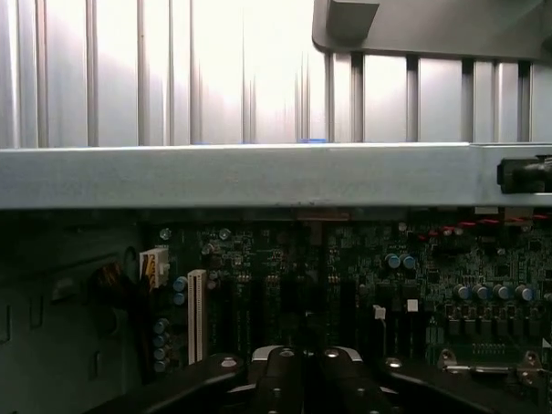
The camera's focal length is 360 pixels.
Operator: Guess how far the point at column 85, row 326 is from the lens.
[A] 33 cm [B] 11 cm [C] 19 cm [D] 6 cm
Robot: C
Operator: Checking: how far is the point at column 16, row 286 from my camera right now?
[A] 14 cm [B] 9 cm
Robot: A
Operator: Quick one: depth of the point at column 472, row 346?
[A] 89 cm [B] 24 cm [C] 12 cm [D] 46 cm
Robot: B
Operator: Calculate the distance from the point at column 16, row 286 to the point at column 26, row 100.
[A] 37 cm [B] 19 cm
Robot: B
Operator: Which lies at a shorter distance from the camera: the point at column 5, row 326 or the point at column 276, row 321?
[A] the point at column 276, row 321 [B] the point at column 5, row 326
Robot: B
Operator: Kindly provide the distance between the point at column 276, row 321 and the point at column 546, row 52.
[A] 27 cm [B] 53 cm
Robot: A
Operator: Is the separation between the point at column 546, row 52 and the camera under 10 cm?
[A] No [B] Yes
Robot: A
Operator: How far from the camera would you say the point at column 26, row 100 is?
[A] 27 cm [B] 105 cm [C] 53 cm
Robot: A
